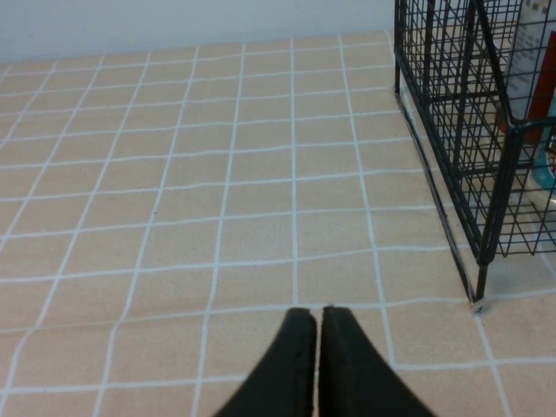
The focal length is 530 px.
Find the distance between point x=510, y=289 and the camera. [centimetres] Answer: 28.5
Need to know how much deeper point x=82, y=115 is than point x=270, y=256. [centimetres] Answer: 15.4
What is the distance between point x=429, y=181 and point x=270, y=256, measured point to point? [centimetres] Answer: 12.3
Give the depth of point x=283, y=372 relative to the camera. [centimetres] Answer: 8.7
